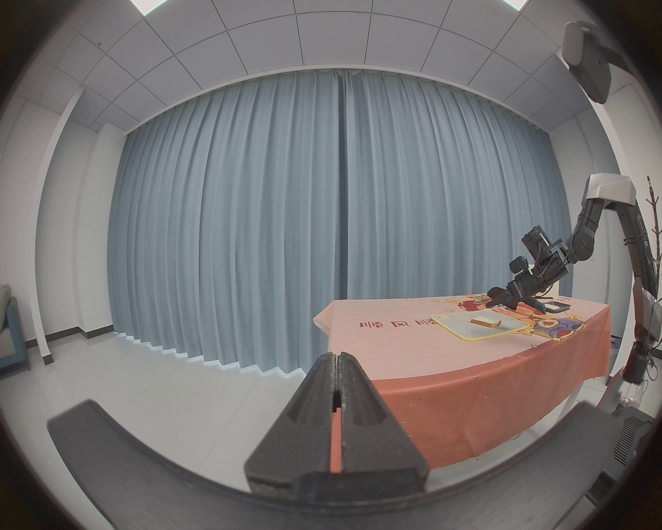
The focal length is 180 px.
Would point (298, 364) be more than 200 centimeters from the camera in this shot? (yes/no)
No
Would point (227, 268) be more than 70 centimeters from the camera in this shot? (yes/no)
Yes
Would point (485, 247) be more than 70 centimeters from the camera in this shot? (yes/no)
Yes
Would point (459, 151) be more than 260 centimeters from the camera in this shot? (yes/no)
No
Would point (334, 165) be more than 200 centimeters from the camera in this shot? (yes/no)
No
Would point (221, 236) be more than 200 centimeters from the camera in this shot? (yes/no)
No
